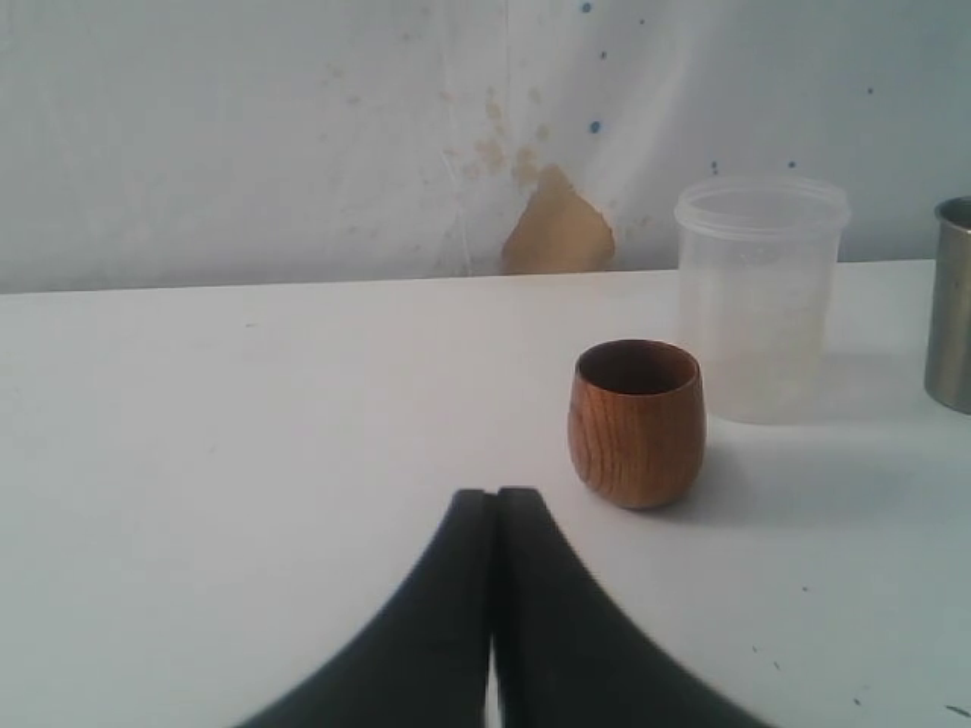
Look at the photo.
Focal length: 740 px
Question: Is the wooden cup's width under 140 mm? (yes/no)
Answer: yes

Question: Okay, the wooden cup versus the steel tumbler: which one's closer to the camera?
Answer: wooden cup

